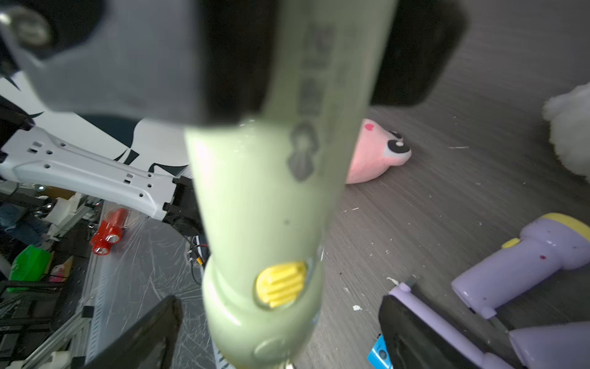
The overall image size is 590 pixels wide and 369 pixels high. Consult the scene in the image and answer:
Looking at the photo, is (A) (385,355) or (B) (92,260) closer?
(A) (385,355)

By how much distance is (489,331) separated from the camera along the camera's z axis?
0.708ft

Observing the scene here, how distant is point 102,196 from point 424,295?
48.3 cm

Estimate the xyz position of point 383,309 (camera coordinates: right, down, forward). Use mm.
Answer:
(44, 51, 91)

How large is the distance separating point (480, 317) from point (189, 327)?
456 millimetres

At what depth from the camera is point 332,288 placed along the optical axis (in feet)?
1.019

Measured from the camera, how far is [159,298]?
0.483m

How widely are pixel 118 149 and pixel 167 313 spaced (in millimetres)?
681

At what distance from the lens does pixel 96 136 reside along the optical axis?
546 millimetres

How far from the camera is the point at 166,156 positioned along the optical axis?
0.662 meters

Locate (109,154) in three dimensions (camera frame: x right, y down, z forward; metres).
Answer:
(-0.494, -0.085, 0.586)

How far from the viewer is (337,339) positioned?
0.279 metres

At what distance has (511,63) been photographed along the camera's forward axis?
0.327 metres

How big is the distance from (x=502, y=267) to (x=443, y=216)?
0.084 meters

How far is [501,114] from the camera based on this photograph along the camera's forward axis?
0.301m

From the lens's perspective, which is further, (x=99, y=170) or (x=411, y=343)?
(x=99, y=170)

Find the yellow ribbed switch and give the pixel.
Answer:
(281, 283)

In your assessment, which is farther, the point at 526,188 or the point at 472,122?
the point at 472,122
